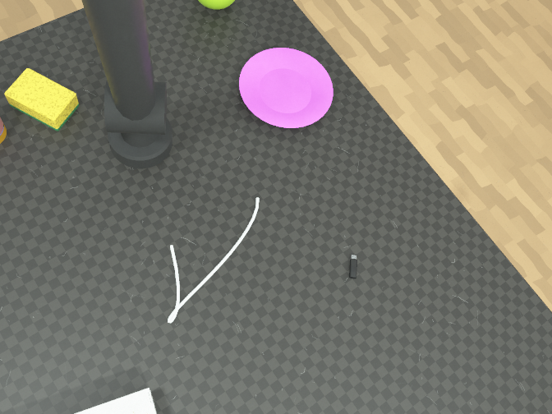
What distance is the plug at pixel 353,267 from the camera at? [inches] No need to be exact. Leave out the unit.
35
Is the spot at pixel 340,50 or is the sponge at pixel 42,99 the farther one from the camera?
spot at pixel 340,50
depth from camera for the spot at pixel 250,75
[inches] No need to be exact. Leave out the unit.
39
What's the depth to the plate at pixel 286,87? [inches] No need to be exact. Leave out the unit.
39
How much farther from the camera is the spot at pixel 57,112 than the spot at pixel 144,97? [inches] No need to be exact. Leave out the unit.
6
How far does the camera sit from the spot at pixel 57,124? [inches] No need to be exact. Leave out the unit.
35
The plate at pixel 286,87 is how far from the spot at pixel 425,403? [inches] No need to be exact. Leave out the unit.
22
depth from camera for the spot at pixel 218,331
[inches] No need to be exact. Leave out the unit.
32
